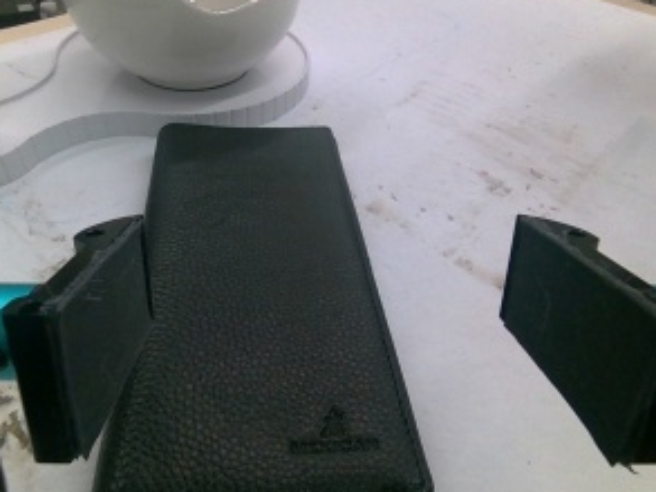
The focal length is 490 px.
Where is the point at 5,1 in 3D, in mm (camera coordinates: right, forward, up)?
(-1296, 1820, 988)

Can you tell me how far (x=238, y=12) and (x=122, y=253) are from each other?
19.7 cm

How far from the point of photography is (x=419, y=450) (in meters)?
0.149

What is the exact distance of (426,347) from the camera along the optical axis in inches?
7.69

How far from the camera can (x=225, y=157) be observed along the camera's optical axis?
0.238 m

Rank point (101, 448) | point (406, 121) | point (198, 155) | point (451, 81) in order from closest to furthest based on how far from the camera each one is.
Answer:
point (101, 448), point (198, 155), point (406, 121), point (451, 81)

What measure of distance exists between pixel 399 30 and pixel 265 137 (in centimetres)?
23.7

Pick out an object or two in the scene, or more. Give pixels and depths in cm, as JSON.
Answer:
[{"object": "black leather wallet", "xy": [269, 307], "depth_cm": 17.8}, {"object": "white eggshell-shaped bowl", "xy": [180, 23], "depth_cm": 23.5}]

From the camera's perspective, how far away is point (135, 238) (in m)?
0.092

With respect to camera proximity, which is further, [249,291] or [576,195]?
[576,195]

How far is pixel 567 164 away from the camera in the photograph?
0.303 metres

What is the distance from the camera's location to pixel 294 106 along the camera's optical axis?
0.313m

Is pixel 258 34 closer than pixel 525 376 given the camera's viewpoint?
No

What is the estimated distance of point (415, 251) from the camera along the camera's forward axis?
9.14 inches

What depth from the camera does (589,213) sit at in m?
0.271

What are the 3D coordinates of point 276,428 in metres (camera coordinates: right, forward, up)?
(-0.016, 0.146, -0.055)

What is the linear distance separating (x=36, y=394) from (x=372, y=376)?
0.378ft

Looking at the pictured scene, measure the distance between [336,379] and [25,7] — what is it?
7.409 feet
